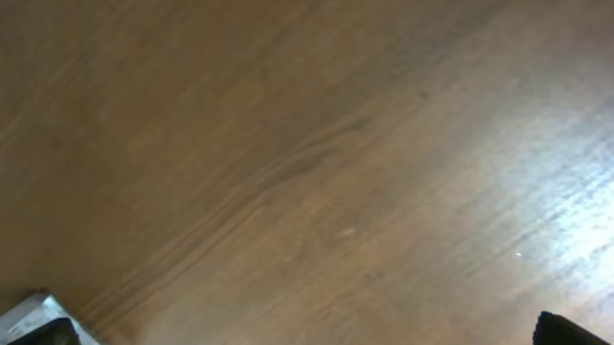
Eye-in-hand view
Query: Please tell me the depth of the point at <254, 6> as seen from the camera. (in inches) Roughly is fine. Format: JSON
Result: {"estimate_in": 12}
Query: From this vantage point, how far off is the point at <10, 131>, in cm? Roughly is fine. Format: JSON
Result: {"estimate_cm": 34}
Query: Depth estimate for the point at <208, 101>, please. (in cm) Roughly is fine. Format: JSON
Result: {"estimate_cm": 33}
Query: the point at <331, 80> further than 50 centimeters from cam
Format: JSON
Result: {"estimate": false}
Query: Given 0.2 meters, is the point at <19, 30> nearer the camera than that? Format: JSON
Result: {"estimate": false}
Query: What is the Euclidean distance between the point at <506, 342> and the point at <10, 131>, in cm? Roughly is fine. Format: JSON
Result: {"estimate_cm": 44}
